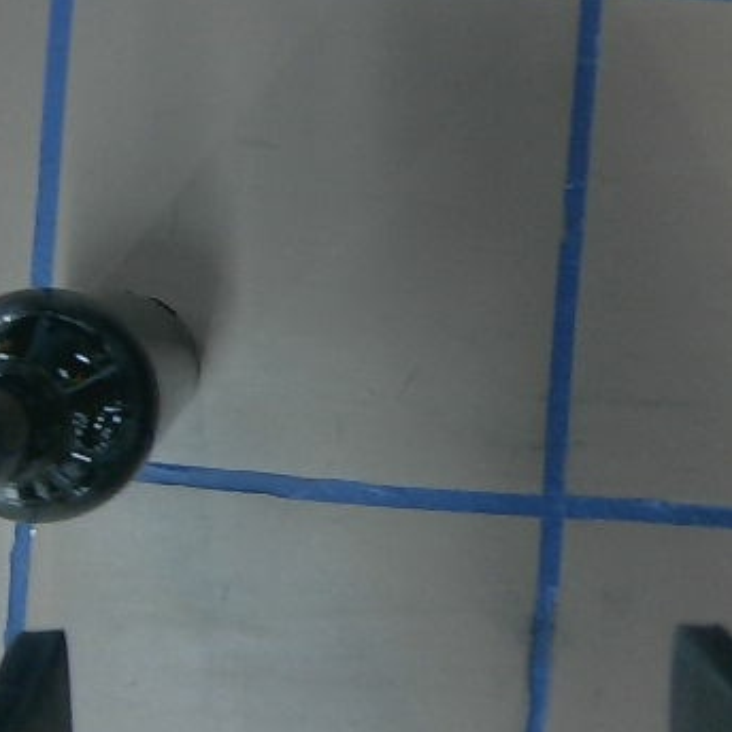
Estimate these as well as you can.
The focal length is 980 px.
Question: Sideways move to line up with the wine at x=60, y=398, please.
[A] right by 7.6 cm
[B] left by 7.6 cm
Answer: B

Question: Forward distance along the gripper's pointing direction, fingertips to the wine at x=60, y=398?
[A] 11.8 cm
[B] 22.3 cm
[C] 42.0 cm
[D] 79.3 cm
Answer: A

